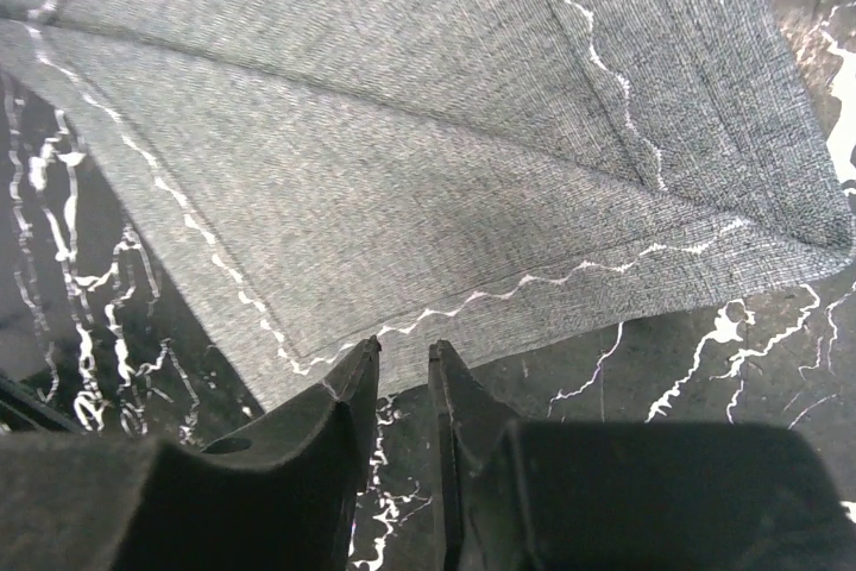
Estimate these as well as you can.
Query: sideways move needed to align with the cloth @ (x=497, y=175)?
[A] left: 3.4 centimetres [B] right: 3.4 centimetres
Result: [B]
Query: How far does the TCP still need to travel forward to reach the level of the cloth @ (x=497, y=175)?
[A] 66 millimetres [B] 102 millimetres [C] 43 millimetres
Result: [A]
